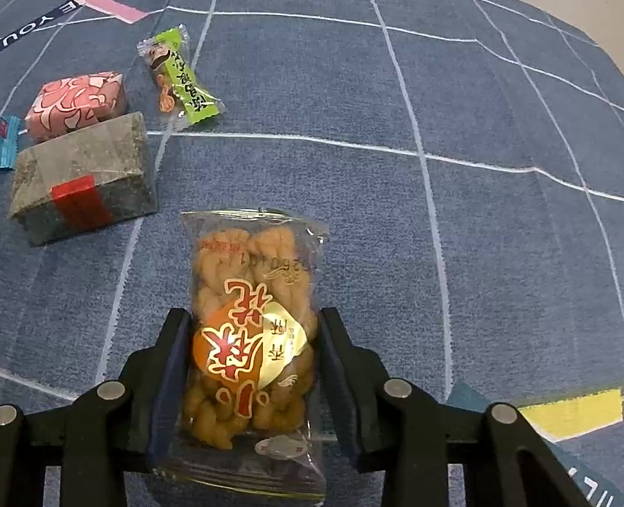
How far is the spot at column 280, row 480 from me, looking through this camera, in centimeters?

The depth is 10.0 cm.

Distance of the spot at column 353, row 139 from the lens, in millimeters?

About 172 mm from the camera.

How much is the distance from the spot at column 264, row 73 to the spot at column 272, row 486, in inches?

It's about 7.7 in.

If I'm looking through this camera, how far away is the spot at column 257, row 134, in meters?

Looks like 0.166 m.

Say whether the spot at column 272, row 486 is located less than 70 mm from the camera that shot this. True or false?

False

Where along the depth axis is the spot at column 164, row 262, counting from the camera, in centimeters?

It's about 13.3 cm away.

